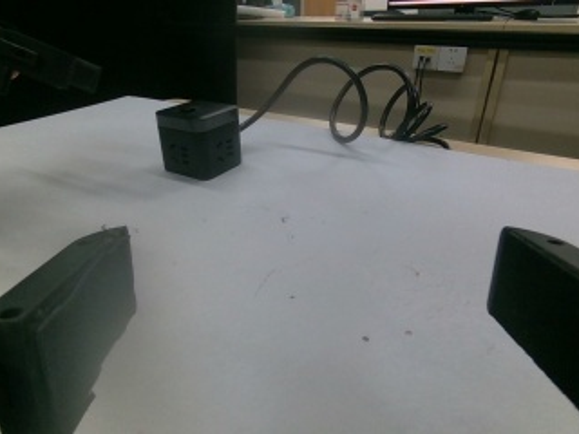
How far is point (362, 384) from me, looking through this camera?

Relative to the camera, point (362, 384) sits at a depth of 6.7 in.

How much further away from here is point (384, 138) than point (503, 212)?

The extra depth of point (384, 138) over point (503, 212) is 5.9 in.

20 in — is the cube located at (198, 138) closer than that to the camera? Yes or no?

Yes

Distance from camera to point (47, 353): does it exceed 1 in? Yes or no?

Yes

